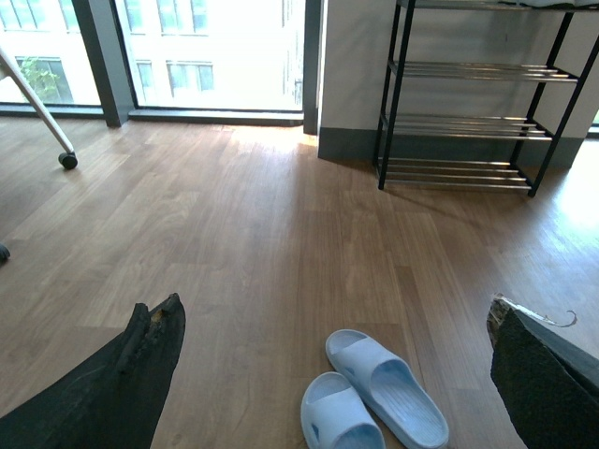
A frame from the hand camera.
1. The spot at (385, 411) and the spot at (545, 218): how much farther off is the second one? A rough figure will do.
51cm.
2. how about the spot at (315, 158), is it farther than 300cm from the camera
No.
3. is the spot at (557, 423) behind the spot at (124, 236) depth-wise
No.
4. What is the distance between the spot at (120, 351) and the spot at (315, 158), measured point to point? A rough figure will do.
140cm.
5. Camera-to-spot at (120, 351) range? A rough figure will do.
7cm.
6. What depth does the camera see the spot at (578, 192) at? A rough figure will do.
126cm.
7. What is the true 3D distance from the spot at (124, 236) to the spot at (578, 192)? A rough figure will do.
145cm.
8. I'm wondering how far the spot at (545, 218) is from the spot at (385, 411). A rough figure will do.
85cm.
